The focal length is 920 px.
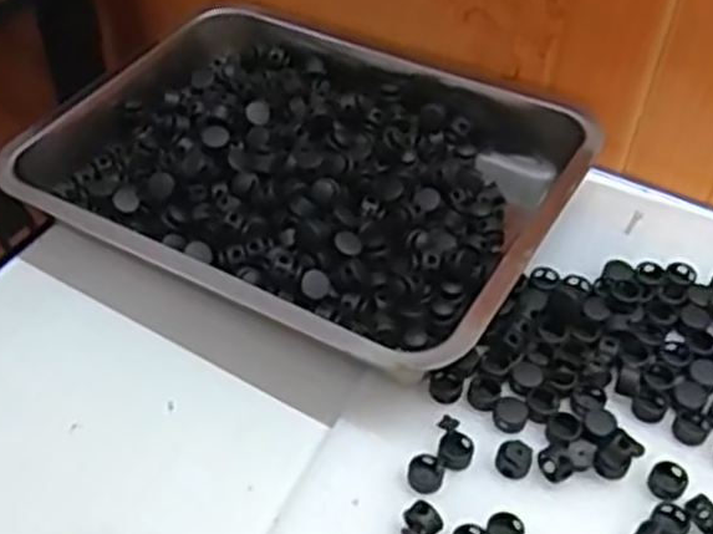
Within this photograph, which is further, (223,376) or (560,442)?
(223,376)

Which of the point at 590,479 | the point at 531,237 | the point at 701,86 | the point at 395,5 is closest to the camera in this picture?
the point at 590,479

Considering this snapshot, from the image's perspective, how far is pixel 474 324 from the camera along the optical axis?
1.501 ft

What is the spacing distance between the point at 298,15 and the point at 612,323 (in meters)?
0.33

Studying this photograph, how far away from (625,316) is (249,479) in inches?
8.73

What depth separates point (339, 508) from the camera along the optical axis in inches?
17.24

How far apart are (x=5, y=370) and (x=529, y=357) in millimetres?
284

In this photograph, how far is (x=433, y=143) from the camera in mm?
601

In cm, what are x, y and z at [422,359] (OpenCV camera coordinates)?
(3.1, 4.4, 44.2)

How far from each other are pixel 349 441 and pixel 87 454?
0.13m

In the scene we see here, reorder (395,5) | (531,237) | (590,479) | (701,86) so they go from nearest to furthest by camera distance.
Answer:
(590,479)
(531,237)
(701,86)
(395,5)

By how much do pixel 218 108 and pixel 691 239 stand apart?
1.005 ft

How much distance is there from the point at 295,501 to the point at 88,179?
260mm

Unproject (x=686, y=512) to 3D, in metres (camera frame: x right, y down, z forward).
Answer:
(0.153, 0.114, 0.436)

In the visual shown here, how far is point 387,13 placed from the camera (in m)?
0.63

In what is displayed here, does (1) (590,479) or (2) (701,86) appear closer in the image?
(1) (590,479)

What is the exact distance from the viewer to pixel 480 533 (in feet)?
1.39

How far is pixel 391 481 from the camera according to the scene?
0.45 meters

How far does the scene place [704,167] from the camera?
590 mm

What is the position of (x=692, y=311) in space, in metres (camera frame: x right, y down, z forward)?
(0.185, 0.025, 0.519)

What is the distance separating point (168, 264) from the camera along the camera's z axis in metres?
0.53

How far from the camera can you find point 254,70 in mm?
653

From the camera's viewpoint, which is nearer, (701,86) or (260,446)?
(260,446)
